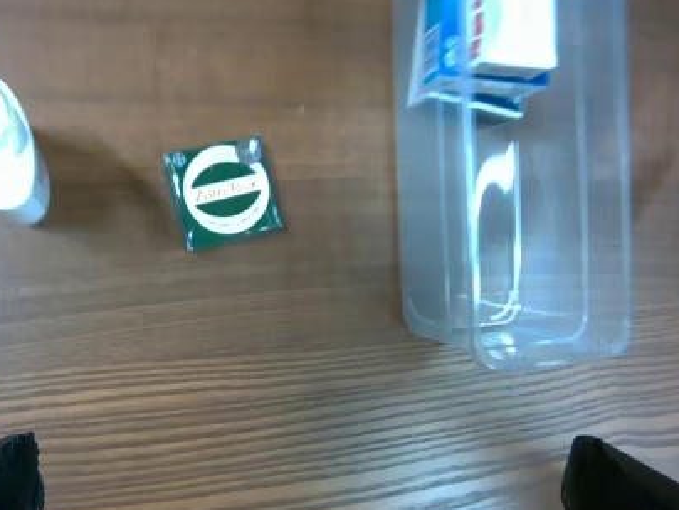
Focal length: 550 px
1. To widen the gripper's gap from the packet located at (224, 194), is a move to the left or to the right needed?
right
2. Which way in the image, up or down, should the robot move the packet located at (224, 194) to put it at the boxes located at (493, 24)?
up
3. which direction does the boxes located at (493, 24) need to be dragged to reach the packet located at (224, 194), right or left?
left
